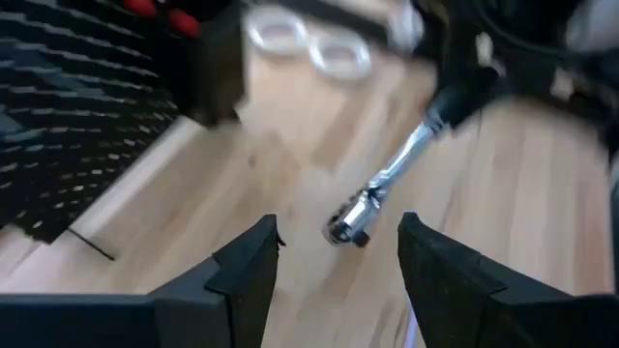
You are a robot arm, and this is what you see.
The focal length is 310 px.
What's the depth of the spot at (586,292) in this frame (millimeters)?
411
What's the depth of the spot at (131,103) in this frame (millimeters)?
360
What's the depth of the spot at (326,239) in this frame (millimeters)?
411
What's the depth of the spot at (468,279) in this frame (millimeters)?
66
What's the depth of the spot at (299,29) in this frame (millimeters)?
619
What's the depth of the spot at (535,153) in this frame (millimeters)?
531
